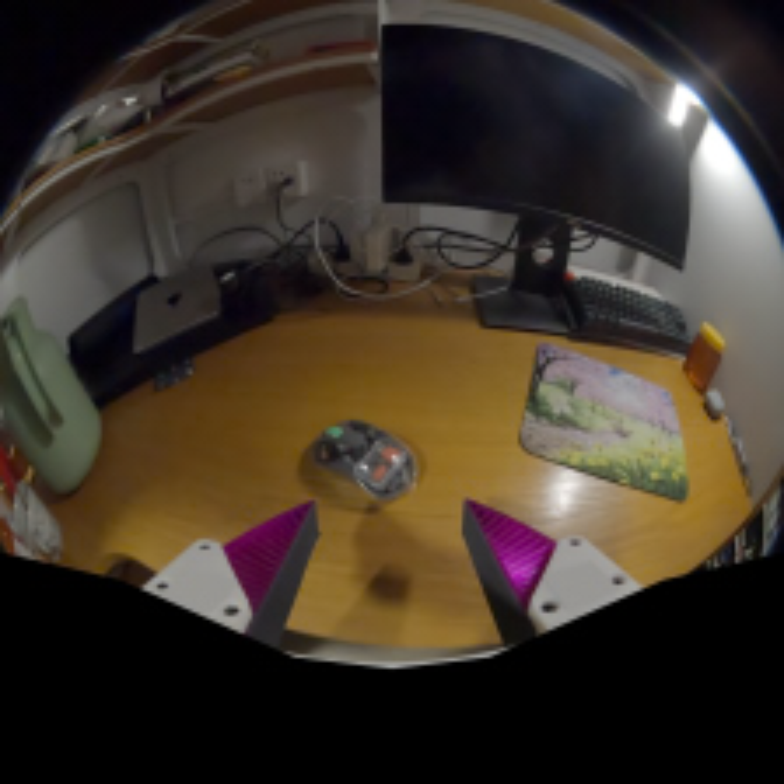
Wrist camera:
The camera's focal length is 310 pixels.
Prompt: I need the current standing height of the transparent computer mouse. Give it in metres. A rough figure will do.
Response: 0.03 m

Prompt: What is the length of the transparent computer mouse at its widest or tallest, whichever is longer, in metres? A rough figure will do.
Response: 0.09 m

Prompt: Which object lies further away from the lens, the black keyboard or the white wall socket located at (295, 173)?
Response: The white wall socket

